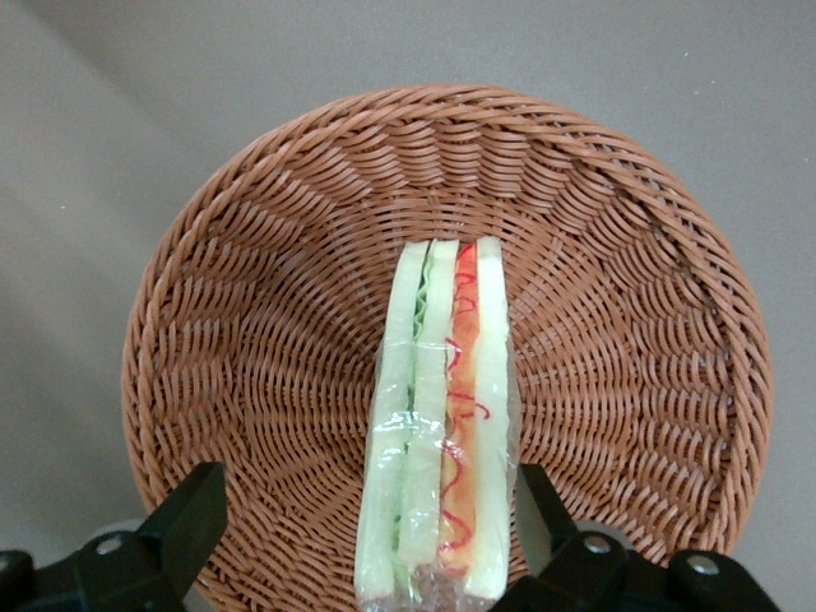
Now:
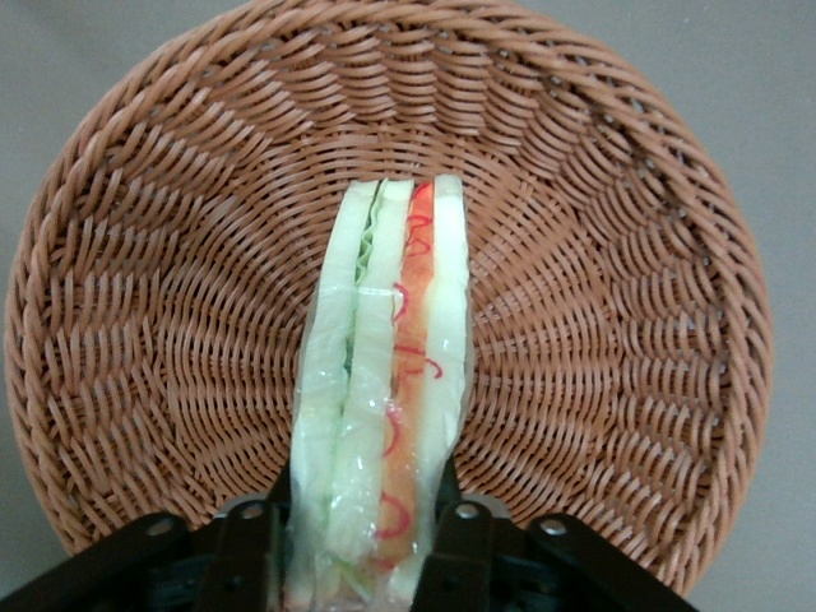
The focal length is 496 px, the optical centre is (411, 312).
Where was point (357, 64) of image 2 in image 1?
[414, 147]
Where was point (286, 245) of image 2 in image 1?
[349, 293]
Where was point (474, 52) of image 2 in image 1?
[515, 140]
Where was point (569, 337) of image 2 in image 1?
[595, 370]
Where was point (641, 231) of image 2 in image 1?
[658, 282]
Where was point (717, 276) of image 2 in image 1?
[723, 324]
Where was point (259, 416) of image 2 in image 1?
[325, 438]
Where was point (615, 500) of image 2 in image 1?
[637, 511]
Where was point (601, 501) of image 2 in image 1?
[624, 512]
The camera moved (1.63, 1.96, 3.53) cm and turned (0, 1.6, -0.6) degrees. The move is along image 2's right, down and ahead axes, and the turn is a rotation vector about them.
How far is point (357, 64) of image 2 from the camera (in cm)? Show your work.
Same point in image 1: (414, 147)
Lens distortion: small
Without the rotation = (414, 147) rotated by (0, -1.6, 0.6) degrees = (402, 147)
Disparity in y = 147 - 64 = 83 px
Pixels from centre = 147 - 312 = -165 px
Depth = (focal length * move down - pixels from centre * move ahead) / disparity = (496 * 1.96 - (-165) * 3.53) / 83 = (972.16 - (-582.45)) / 83 = 1554.61 / 83 = 18.7 cm
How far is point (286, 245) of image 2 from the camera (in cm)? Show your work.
Same point in image 1: (349, 293)
Lens distortion: small
Without the rotation = (349, 293) rotated by (0, -1.6, 0.6) degrees = (335, 292)
Disparity in x = 335 - 286 = 49 px
Pixels from centre = 335 - 411 = -76 px
Depth = (focal length * move right - pixels from centre * move ahead) / disparity = (496 * 1.63 - (-76) * 3.53) / 49 = (808.48 - (-268.28)) / 49 = 1076.76 / 49 = 22.0 cm
